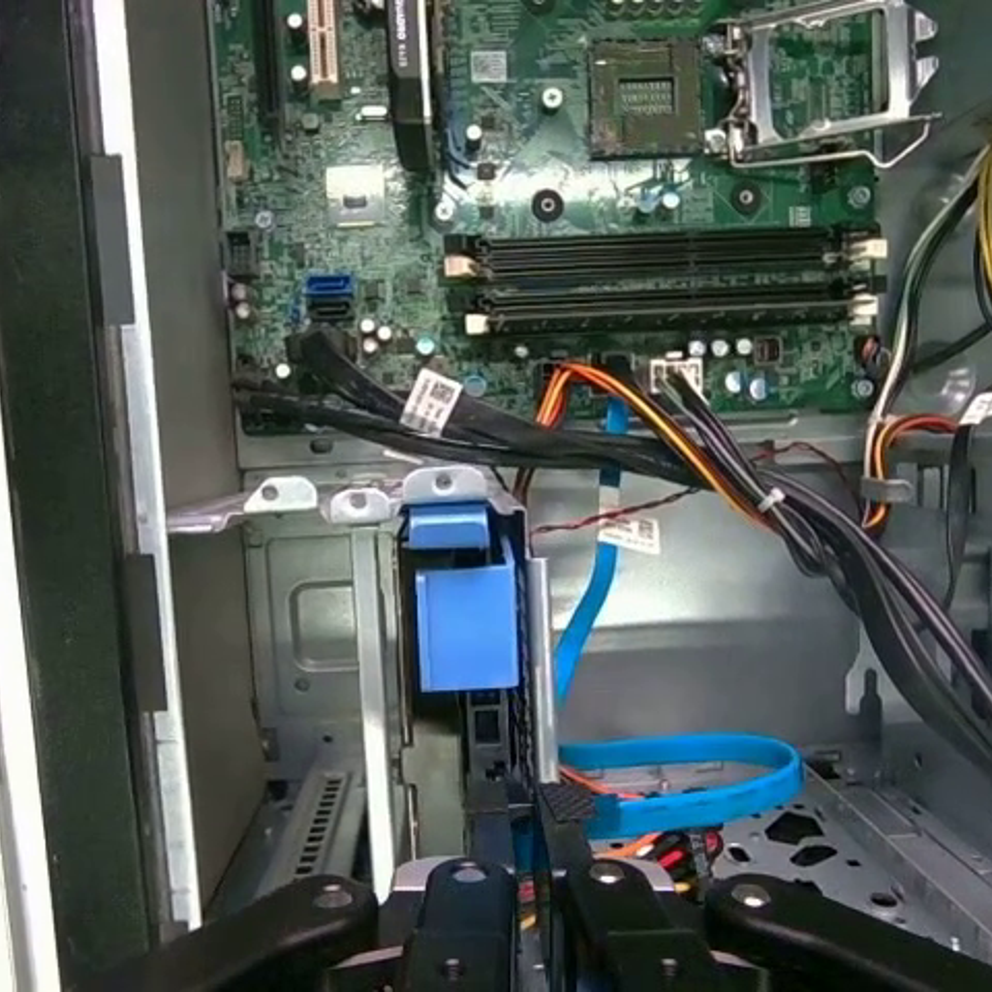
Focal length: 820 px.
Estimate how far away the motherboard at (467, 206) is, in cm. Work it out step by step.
Physical size ~ 24.4 cm
Endpoints: (222, 206), (875, 206)
Apparent size = 875 - 222 = 653 px
Depth = focal length * physical size / apparent size = 820 * 24.4 / 653 = 30.6 cm
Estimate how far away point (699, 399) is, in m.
0.27
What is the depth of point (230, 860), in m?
0.26
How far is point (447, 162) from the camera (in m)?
0.30
